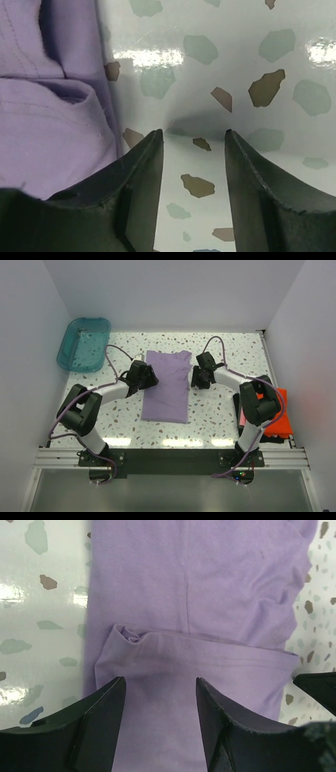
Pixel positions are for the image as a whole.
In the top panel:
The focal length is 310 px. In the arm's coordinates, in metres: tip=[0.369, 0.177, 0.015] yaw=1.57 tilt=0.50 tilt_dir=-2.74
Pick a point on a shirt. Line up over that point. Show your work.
Shirt: at (9, 24)
Where the gripper would land: (195, 132)
Offset right in the image ≈ -0.076 m
Offset up in the image ≈ 0.054 m
Image right, in the arm's axes = (cos(yaw), sin(yaw)) = (cos(1.57), sin(1.57)) = (0.001, 1.000)
Image up, in the arm's axes = (-sin(yaw), cos(yaw)) = (-1.000, 0.001)
Move = offset right · image right + offset up · image up = -0.076 · (0.001, 1.000) + 0.054 · (-1.000, 0.001) = (-0.054, -0.076) m
Goal = tip + move = (0.369, 0.177) + (-0.054, -0.076) = (0.315, 0.101) m
Length of the move = √((-0.054)² + (-0.076)²) = 0.093 m
Lined up to begin with (within 0.02 m)? 0.093 ≥ 0.02, so no
